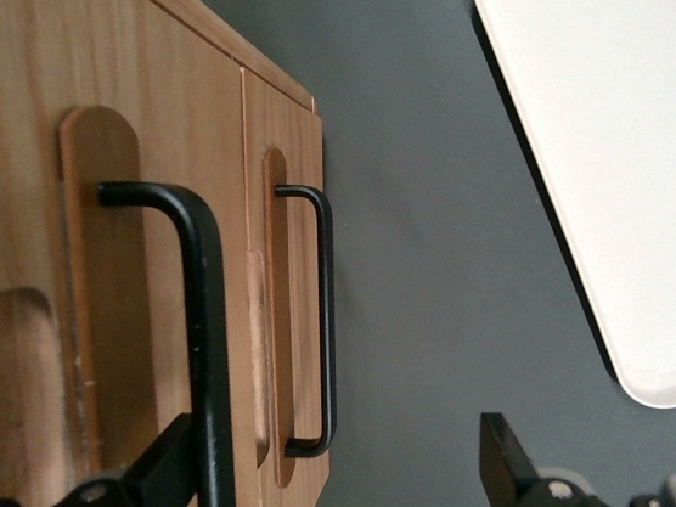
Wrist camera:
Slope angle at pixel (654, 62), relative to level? ~1 degree
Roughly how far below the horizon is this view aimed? ~75 degrees
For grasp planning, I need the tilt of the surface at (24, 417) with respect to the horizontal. ~78 degrees
